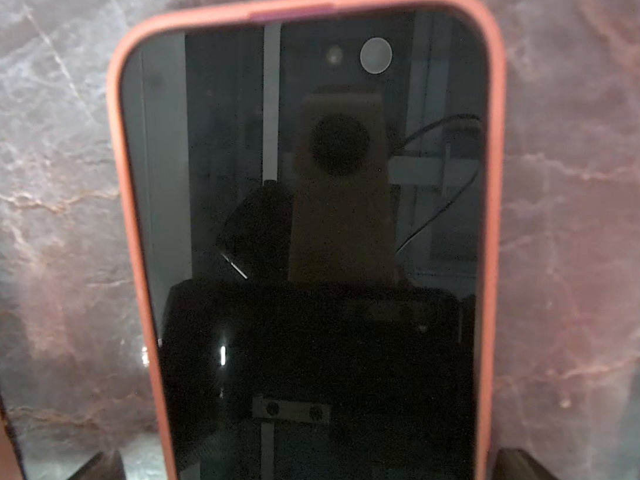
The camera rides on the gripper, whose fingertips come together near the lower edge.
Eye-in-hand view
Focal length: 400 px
Please report the up or down distance, in the wrist camera image, between the gripper's pointing line and the phone at (307, 117).
7.5 centimetres up.
How far in front of the end effector tip, along its axis, is the phone at (307, 117)?
Approx. 1.6 centimetres.
